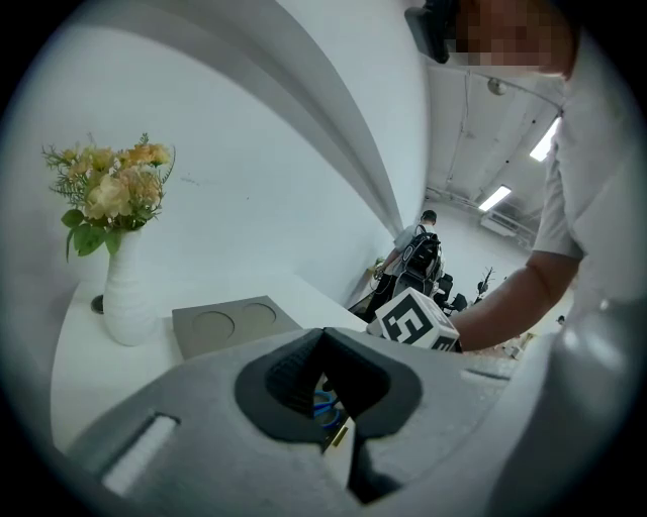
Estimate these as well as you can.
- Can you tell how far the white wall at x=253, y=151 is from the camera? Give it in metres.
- 0.378 metres
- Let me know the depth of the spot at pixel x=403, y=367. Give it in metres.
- 0.054 metres
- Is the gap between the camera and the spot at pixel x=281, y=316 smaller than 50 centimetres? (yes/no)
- yes
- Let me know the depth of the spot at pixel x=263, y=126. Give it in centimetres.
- 35.8 centimetres
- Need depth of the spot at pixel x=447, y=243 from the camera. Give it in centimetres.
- 341.7 centimetres
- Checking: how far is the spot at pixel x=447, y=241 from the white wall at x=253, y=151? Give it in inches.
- 182.9 inches
